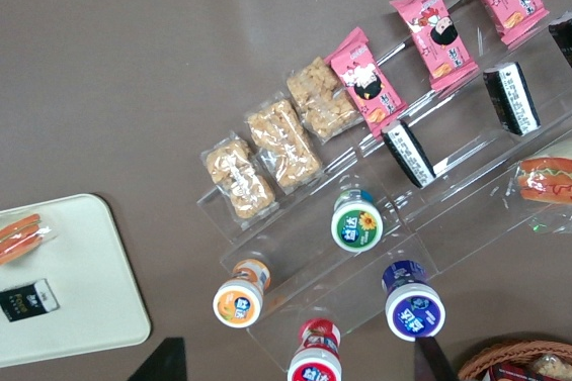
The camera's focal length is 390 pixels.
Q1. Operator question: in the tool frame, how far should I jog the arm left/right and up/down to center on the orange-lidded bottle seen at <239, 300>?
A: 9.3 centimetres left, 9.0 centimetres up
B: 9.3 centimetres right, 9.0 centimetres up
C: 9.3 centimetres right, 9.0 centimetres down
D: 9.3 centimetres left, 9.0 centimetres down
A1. D

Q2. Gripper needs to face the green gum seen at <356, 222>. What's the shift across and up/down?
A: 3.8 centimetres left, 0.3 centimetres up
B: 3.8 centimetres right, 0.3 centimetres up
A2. B

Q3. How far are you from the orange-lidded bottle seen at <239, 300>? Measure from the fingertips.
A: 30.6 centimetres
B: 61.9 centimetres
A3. A

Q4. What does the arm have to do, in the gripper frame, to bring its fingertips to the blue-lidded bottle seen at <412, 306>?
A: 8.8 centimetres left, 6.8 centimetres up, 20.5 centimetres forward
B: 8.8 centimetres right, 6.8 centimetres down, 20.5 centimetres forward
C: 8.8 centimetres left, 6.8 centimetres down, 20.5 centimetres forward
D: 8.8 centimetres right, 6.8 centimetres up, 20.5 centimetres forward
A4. B

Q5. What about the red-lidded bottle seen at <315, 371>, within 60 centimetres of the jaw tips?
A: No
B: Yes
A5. B

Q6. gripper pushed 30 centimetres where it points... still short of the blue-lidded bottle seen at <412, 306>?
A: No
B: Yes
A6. A

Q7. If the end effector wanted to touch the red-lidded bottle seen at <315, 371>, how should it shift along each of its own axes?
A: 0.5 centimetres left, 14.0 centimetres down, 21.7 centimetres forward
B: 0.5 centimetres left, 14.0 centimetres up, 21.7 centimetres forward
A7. A

